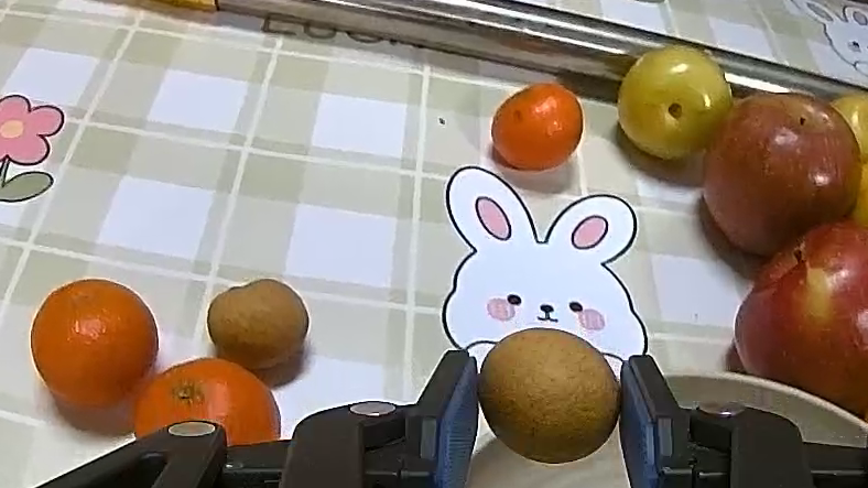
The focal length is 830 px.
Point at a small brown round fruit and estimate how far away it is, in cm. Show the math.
Location: (550, 393)
Edges: (549, 328), (549, 463)
Size in the image = 463 - 328 = 135 px
Actual size: about 2.5 cm
Distance from the camera = focal length * actual size / size in the image = 830 * 2.5 / 135 = 15.4 cm
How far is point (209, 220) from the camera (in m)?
0.268
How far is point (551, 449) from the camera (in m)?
0.145
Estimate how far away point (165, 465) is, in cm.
8.7
